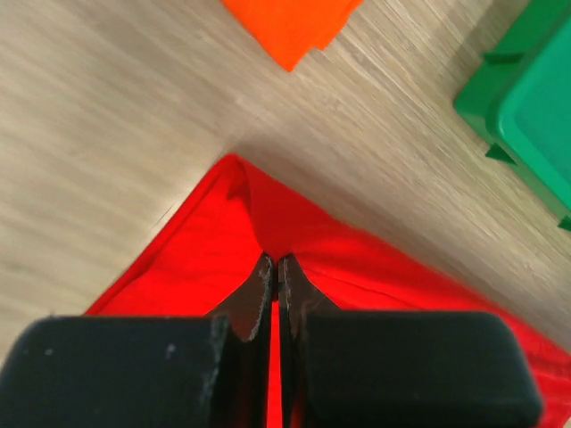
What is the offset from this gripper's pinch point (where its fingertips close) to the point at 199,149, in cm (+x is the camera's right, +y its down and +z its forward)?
(-5.4, -6.2, 8.0)

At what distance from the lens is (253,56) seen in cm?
21.6

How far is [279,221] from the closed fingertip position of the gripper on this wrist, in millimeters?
92

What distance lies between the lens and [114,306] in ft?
0.835

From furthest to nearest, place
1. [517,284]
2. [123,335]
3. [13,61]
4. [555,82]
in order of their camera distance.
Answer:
[517,284]
[555,82]
[13,61]
[123,335]

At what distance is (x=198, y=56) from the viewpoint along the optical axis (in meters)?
0.209

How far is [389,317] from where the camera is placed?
35 mm

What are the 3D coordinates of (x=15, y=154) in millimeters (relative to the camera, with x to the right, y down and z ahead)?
(-160, -36, 204)

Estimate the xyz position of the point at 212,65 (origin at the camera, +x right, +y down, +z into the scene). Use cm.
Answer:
(-4.5, -9.2, 21.3)

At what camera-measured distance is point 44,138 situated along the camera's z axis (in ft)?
0.673

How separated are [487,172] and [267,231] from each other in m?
0.199

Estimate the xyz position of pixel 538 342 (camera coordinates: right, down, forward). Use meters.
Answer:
(0.285, 0.144, 0.392)

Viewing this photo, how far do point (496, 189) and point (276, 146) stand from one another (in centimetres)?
20.3

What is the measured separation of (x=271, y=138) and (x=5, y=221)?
0.176 m

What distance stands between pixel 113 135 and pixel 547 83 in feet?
1.063

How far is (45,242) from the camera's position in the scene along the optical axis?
0.227 m

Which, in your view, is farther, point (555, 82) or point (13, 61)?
point (555, 82)

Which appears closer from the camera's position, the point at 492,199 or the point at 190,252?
the point at 190,252

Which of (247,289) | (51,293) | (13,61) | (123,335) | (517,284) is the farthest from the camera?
(517,284)

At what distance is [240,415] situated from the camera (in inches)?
2.26

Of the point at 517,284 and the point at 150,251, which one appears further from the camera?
the point at 517,284

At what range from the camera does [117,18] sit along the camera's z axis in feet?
0.630

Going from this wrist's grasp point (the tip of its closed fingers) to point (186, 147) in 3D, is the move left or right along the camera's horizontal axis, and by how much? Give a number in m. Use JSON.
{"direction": "left", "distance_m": 0.061}

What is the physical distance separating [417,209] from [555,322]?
26.2 centimetres

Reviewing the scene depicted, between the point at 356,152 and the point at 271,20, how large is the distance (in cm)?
10.6

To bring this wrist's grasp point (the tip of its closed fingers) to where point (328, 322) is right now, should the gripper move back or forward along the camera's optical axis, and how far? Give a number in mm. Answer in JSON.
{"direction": "back", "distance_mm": 111}

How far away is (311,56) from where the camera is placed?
8.85 inches
